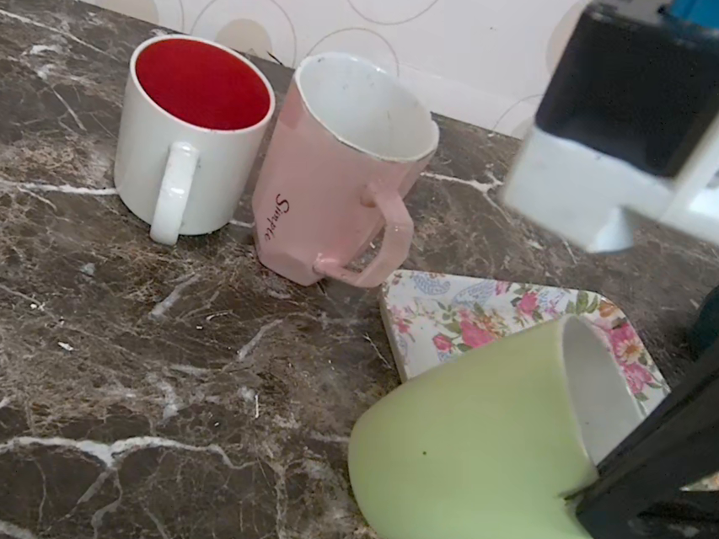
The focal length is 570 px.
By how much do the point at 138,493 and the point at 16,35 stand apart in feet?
1.105

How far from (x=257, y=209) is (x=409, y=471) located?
6.53 inches

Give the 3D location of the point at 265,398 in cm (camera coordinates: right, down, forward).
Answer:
(-5.2, 6.6, 30.1)

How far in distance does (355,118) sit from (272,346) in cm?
13.5

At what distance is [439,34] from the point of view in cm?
58.1

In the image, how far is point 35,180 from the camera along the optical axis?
316 mm

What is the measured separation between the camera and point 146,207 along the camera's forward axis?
1.050 feet

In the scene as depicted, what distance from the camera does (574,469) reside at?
0.647 ft

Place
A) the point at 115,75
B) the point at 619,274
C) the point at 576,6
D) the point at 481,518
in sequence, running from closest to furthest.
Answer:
the point at 481,518, the point at 115,75, the point at 619,274, the point at 576,6

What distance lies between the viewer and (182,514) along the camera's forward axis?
0.243m

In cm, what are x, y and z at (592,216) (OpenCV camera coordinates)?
(5.0, -1.1, 14.0)

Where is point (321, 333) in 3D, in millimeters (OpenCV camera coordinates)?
(-26, 37, 347)

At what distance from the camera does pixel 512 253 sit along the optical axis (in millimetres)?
495

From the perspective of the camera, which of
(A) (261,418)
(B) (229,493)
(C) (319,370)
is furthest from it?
(C) (319,370)

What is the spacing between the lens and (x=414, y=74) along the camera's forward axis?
60.5 cm

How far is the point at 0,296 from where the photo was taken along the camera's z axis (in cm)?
26.2

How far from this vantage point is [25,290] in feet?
0.886

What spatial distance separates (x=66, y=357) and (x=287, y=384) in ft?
0.390

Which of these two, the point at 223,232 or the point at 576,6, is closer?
the point at 223,232

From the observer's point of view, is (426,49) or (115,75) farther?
(426,49)

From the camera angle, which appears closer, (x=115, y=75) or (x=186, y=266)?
(x=186, y=266)

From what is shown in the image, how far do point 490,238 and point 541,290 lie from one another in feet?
0.204

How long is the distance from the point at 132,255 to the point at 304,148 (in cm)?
12.1
